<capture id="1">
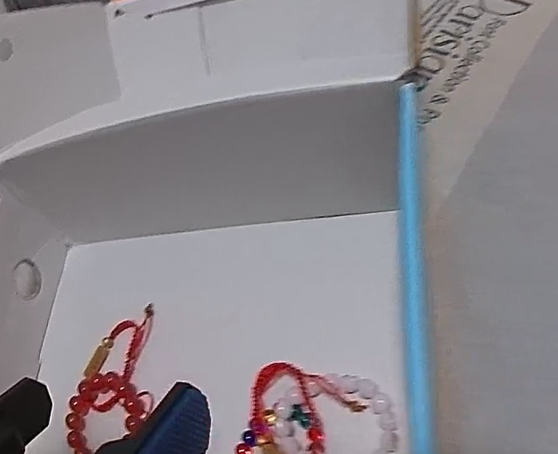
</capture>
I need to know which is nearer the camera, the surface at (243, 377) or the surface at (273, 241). The surface at (243, 377) is nearer.
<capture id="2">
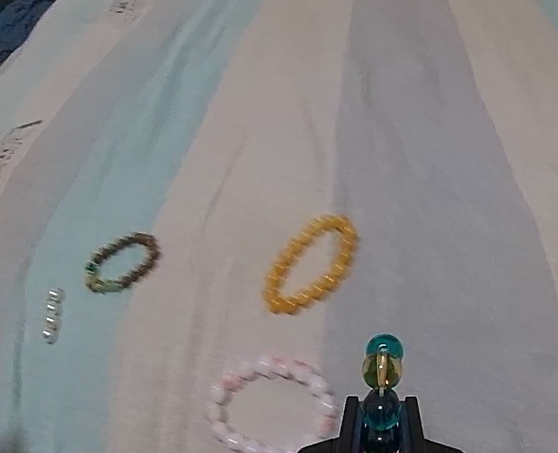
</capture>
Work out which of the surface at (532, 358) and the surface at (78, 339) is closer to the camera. The closer one is the surface at (532, 358).
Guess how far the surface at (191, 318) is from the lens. 11.2 inches, roughly.
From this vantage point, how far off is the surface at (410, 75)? Around 16.6 inches.
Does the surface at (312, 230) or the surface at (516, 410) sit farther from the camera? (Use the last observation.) That's the surface at (312, 230).
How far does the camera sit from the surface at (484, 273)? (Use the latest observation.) 9.9 inches from the camera.
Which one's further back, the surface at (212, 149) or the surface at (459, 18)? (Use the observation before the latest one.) The surface at (459, 18) is the more distant one.
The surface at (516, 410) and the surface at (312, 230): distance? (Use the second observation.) roughly 7.0 inches
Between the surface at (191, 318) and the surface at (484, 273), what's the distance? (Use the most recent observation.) Straight line: 7.7 inches.
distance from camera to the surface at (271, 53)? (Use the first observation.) The depth is 20.1 inches.
